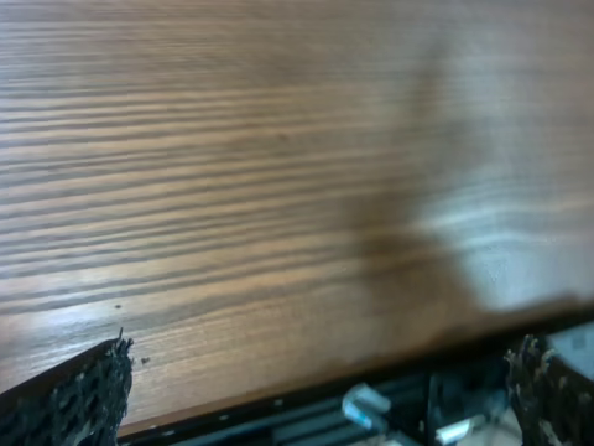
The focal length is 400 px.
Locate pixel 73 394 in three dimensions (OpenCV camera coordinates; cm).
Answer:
(-4.2, 3.2, 7.8)

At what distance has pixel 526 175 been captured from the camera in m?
0.297

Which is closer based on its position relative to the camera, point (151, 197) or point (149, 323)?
point (151, 197)

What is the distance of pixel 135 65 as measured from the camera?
0.211 m

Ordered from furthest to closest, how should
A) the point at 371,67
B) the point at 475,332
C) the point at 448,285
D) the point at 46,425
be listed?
the point at 475,332 → the point at 448,285 → the point at 371,67 → the point at 46,425

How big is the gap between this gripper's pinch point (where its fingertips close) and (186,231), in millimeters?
172

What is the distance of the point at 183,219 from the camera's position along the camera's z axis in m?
0.245

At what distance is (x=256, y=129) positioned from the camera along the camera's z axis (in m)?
0.237

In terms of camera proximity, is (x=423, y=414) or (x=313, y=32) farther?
(x=423, y=414)

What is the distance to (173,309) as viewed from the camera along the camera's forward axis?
0.867ft

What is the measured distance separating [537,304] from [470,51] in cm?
23.9

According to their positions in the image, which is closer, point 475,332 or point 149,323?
point 149,323

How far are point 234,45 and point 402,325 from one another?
237 mm

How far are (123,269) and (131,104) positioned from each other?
9.6cm

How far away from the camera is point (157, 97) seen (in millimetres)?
218

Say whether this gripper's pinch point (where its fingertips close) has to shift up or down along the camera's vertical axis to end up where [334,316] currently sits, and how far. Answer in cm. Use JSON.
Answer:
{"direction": "down", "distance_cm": 3.6}

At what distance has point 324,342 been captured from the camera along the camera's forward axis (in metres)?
0.305

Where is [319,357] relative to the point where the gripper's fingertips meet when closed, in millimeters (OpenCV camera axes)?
(12, 70, 214)

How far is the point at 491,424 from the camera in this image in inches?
14.02

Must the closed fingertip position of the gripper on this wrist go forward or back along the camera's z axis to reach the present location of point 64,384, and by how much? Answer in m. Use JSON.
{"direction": "back", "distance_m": 0.020}

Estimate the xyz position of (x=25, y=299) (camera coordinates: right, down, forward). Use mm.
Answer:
(-154, 44, 239)

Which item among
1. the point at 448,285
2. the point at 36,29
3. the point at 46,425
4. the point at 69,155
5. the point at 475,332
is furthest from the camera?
the point at 475,332

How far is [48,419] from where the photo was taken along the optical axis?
7.2 centimetres

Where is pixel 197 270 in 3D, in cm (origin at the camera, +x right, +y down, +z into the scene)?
(-6.2, 3.0, 25.9)

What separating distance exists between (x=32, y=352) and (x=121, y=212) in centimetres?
10.4

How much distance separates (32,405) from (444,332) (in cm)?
32.3
